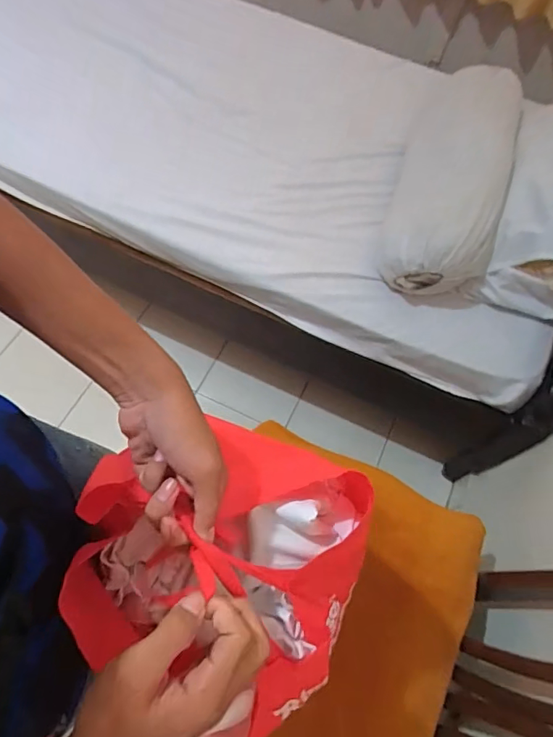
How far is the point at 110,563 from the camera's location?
425 millimetres

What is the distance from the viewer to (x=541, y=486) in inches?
49.00

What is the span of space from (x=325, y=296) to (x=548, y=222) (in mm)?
474

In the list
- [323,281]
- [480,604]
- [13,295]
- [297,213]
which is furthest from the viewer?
[297,213]

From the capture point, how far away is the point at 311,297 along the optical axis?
1063mm

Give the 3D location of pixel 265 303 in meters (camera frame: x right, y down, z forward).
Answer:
(-0.027, -0.153, 1.115)

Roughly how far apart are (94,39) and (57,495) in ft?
4.850

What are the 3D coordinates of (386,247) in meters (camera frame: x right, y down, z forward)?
(0.258, -0.285, 1.114)

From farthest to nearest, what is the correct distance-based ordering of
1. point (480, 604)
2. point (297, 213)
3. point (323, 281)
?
point (297, 213)
point (323, 281)
point (480, 604)

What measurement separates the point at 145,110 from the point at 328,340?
86.9 centimetres

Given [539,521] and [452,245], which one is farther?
[539,521]

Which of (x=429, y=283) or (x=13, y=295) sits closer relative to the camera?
(x=13, y=295)

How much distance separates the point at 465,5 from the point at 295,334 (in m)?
1.329

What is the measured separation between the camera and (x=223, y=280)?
3.641 ft

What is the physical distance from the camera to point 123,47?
137.7cm

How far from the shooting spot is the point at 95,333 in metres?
0.342

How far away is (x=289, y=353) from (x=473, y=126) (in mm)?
777

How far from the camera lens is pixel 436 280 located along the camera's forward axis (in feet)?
3.238

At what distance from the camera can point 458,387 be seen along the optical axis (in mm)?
1069

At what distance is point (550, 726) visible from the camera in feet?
1.877

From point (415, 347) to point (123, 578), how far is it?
774 millimetres

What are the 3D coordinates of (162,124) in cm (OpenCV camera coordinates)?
(-32.7, -70.1, 136.0)

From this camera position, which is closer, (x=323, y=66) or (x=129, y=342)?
(x=129, y=342)
